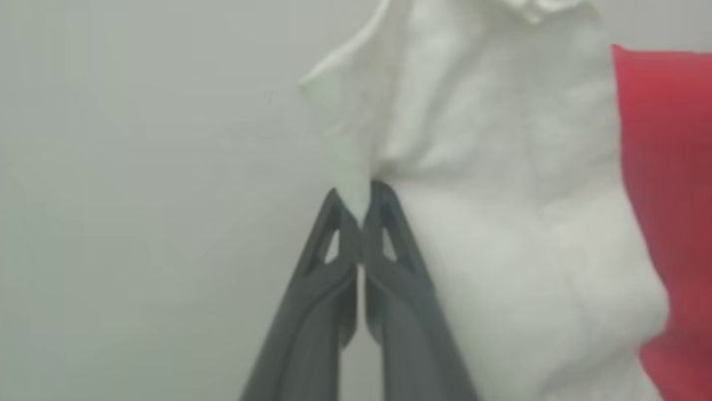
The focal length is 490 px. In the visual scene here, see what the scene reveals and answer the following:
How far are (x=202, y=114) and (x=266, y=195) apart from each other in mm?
76

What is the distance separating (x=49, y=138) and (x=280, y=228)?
17.3 centimetres

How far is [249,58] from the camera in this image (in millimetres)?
334

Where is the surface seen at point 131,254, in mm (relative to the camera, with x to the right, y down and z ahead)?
(-171, 41, 380)

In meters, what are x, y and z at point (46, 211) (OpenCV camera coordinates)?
(-0.224, 0.008, 0.358)

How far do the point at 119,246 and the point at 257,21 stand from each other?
0.652 ft

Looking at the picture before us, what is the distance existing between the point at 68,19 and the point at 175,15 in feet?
0.217

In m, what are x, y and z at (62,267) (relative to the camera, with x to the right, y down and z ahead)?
(-0.221, 0.050, 0.377)

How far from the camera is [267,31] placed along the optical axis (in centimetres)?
32.9

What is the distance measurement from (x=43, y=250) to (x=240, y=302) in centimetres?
15.1

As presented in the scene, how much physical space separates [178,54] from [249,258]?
0.165 metres

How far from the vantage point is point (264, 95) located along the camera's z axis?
0.346 metres

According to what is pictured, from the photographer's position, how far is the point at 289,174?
1.220 feet

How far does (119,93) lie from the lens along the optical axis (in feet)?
1.089

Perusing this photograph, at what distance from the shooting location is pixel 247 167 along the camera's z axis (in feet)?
1.198

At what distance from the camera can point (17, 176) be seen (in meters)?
0.345

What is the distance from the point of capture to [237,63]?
33.5 cm

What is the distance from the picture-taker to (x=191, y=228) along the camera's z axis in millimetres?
379
